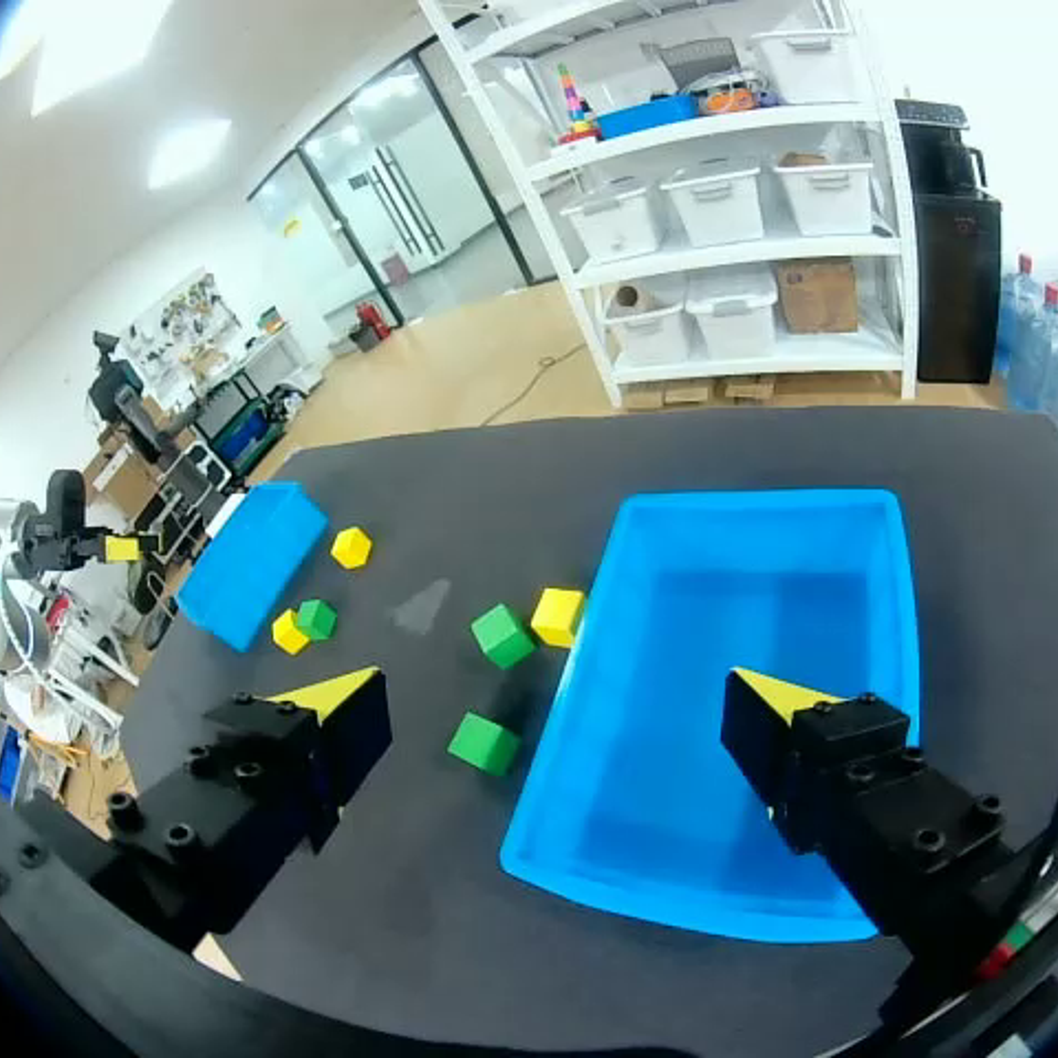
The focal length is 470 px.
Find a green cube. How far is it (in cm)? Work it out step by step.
Location: (501, 633)
Edges: (486, 613), (517, 660)
Apparent span = sqrt((517 - 486)^2 + (660 - 613)^2) = 56 px
True span: about 4.1 cm
Depth = focal length * true span / apparent span = 470 * 4.1 / 56 = 34.4 cm
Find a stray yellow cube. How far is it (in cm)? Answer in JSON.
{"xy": [353, 545], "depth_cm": 46.9}
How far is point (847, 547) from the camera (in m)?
0.25
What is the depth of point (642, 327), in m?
1.47
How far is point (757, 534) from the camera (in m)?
0.27
